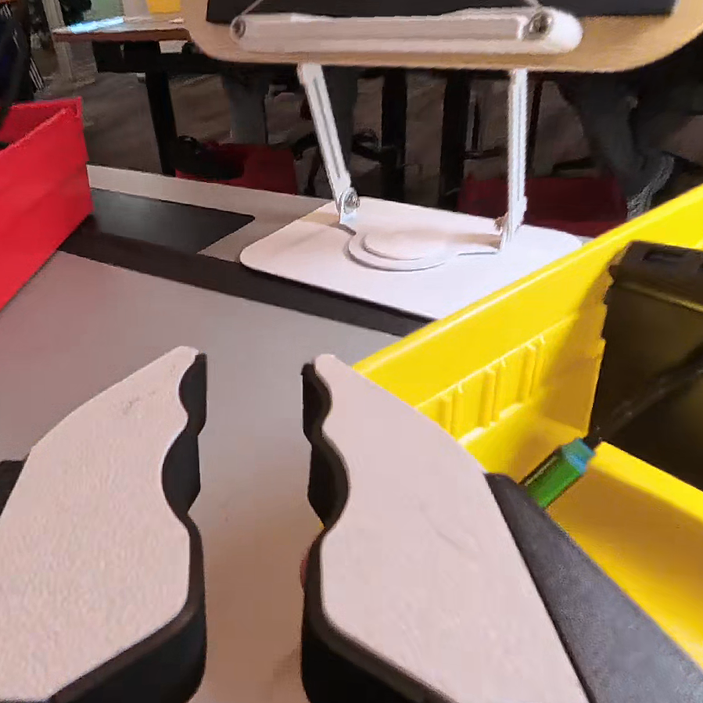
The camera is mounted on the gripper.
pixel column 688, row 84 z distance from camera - 1467 mm
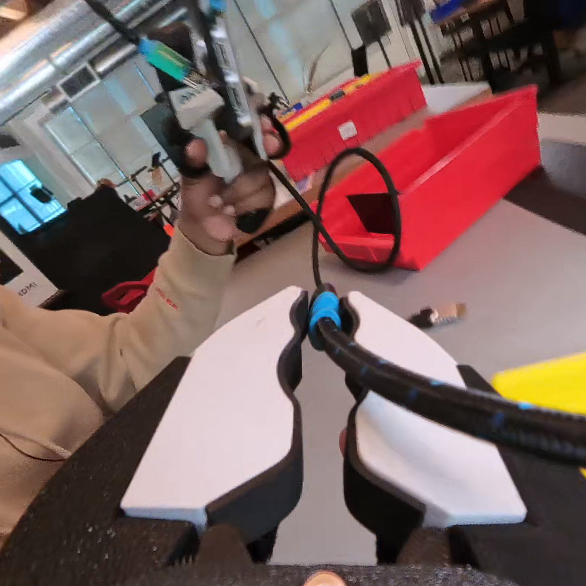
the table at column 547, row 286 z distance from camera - 355 mm
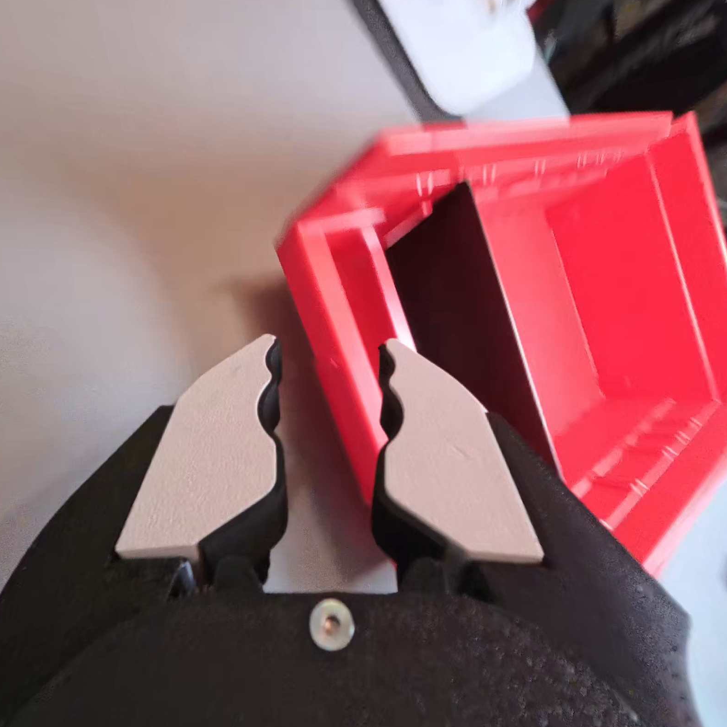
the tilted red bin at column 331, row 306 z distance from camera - 161 mm
